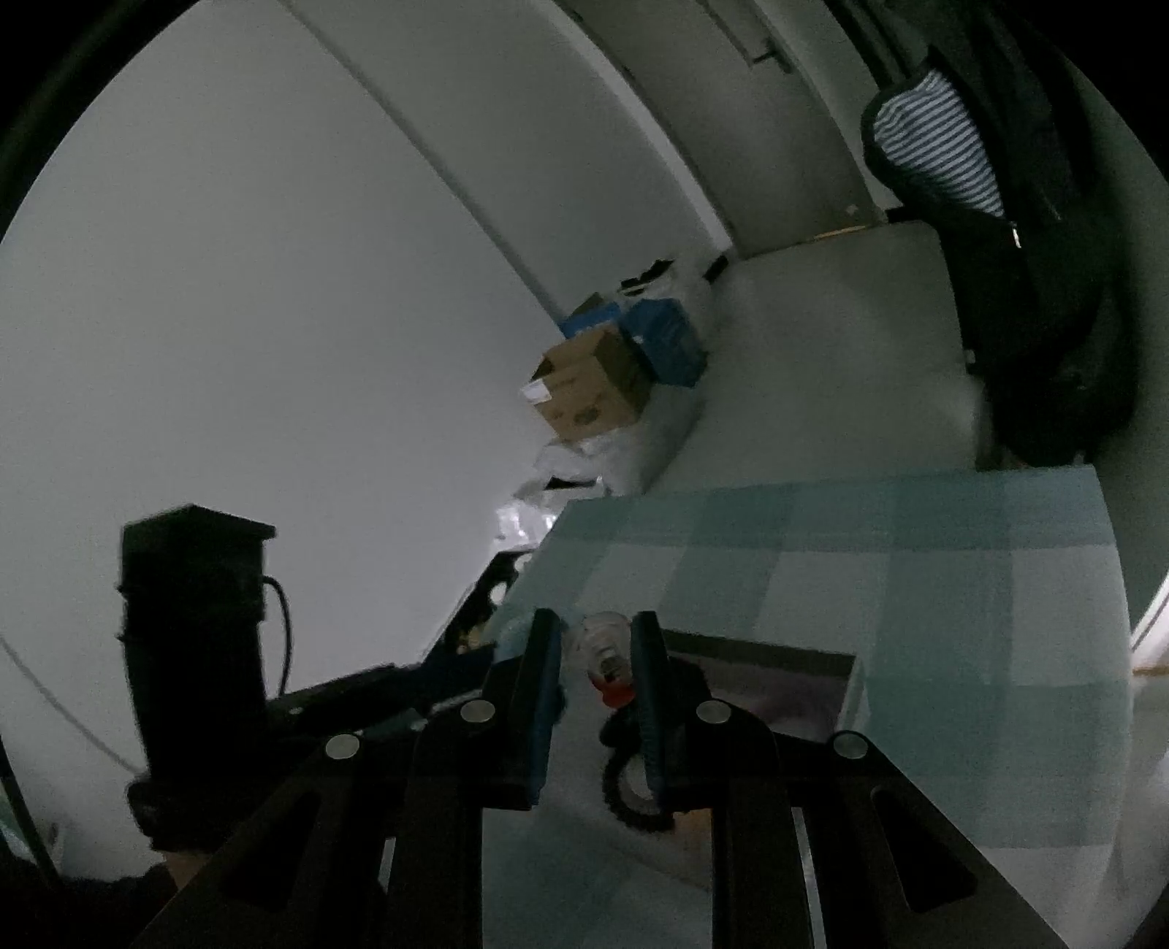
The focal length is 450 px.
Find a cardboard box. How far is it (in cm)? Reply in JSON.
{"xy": [590, 383], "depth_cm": 104.1}
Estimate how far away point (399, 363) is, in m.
0.94
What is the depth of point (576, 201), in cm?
132.8
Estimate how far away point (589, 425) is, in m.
1.12
